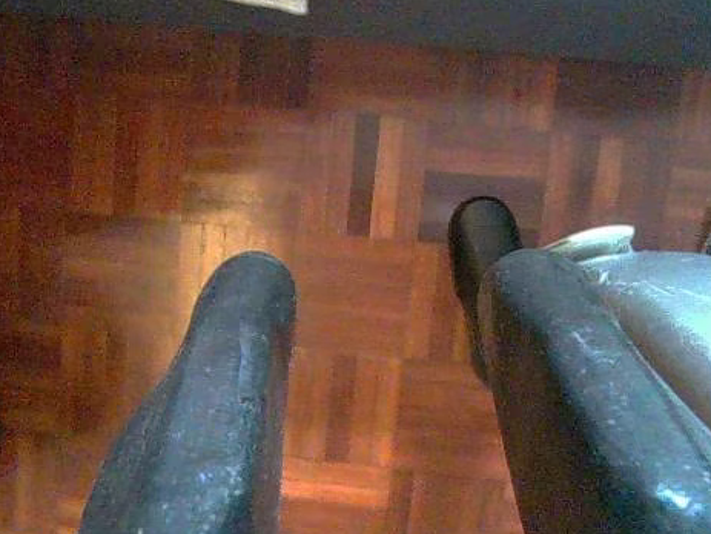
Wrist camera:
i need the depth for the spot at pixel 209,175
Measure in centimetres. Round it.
Maybe 66 centimetres.
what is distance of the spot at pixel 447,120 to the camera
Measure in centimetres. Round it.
It's roughly 64 centimetres from the lens.
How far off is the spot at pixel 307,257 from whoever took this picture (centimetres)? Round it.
Roughly 66 centimetres.
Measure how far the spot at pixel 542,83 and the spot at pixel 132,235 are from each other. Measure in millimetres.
I'd say 463 millimetres.
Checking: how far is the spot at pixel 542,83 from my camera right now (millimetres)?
Roughly 634 millimetres.
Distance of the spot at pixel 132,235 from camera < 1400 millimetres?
Yes.
